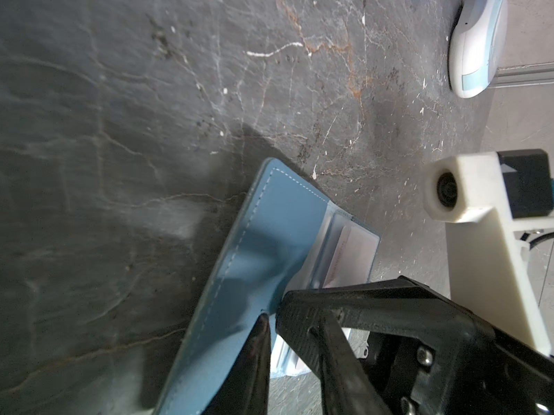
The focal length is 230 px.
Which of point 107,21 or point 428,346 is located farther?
point 428,346

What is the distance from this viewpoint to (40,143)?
0.201ft

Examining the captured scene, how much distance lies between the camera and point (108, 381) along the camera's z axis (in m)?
0.085

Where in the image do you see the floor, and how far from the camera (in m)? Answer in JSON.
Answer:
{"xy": [108, 144], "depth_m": 0.070}

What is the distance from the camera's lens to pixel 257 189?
10.2cm

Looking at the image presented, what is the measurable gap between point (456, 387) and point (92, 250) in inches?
5.38

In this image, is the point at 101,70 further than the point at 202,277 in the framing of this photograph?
No

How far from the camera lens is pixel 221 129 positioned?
0.090 meters

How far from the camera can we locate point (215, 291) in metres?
0.099

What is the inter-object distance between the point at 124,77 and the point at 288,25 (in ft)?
0.232

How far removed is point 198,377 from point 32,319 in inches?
2.37

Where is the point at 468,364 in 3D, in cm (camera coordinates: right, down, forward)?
(7.6, 5.8, 8.9)

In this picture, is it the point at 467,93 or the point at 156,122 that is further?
the point at 467,93

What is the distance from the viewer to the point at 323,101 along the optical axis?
12.5 centimetres

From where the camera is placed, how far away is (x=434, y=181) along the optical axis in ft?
0.411

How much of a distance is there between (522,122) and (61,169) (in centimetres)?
88.9

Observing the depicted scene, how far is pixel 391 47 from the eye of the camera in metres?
0.161

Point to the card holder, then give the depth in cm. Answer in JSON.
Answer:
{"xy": [273, 230], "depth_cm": 11.1}

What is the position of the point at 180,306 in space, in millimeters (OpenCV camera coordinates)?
(-37, 36, 96)
